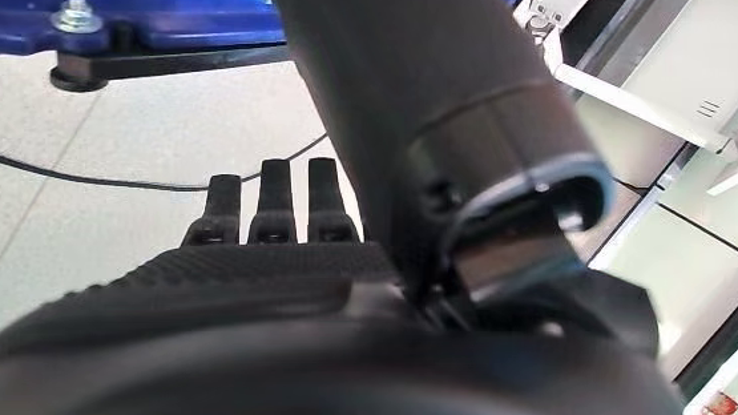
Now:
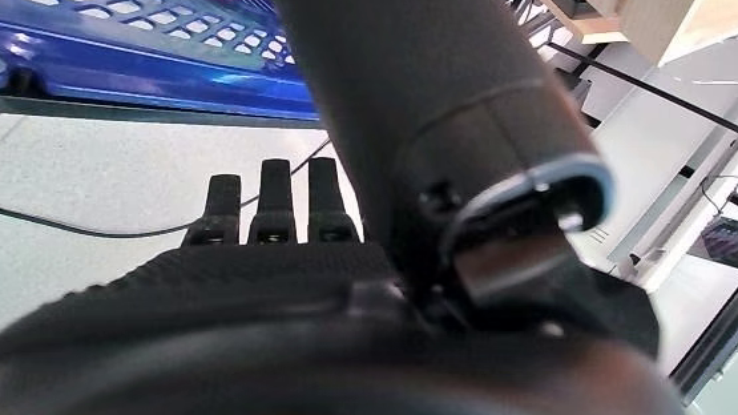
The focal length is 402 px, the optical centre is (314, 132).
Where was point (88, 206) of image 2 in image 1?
[179, 165]
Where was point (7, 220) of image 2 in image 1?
[112, 189]
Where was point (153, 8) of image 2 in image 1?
out of view
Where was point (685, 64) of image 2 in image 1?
out of view
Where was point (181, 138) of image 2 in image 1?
[251, 83]
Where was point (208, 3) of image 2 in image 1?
out of view
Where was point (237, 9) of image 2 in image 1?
out of view
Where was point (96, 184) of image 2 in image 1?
[181, 142]
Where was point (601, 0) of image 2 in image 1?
out of view
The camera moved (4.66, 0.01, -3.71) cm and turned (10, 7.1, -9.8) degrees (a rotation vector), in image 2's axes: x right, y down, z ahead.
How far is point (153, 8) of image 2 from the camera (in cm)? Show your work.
In image 1: out of view, so can't triangulate
Depth ≈ 28.1 cm
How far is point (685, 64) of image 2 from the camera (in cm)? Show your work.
In image 1: out of view, so can't triangulate
Depth ≈ 135.6 cm
